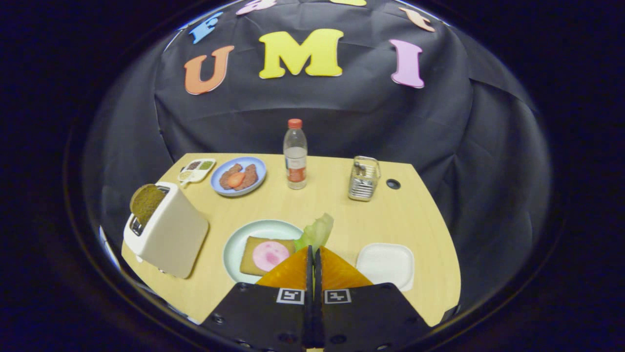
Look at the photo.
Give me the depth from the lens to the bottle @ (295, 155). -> 39.5 centimetres.
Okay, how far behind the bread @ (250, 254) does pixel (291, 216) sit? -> It's 12.3 centimetres deeper.
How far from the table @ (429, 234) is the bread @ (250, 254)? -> Estimated: 45.7 centimetres.
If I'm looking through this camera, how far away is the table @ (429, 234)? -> The table @ (429, 234) sits about 32.5 centimetres away.
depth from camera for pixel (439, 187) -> The depth is 74.7 centimetres.
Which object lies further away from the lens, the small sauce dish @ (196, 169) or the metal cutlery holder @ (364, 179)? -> The small sauce dish is farther.
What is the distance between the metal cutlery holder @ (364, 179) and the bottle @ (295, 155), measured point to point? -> The distance is about 19.1 centimetres.
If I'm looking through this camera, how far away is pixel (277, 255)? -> Roughly 27.7 centimetres.
